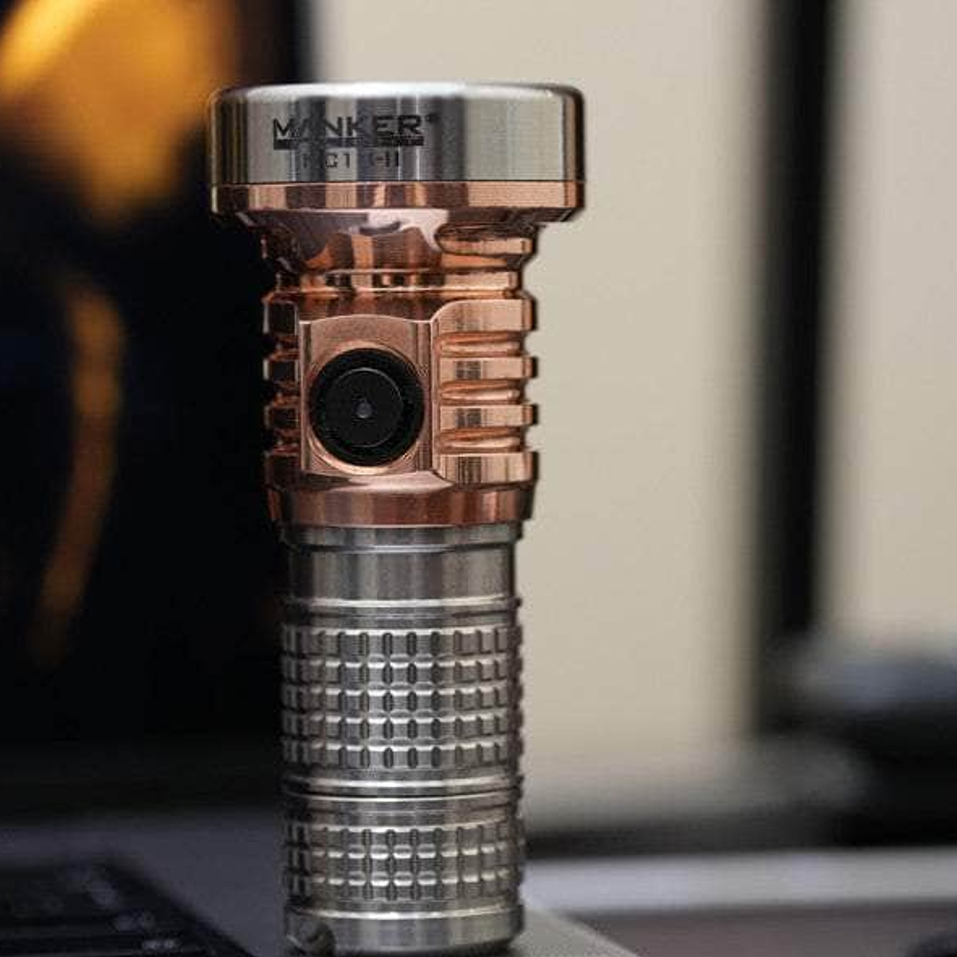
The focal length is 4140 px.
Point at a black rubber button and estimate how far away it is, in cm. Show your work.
Position in the image: (366, 407)
Opposite edges: (363, 350), (370, 463)
Size in the image = sqrt((370 - 363)**2 + (463 - 350)**2) = 113 px
Real size ~ 1.3 cm
Distance from the camera = focal length * real size / size in the image = 4140 * 1.3 / 113 = 47.6 cm
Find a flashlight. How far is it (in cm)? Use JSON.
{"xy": [397, 484], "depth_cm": 46.2}
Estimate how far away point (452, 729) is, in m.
0.465
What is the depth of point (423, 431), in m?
0.461
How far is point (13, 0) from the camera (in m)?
0.598
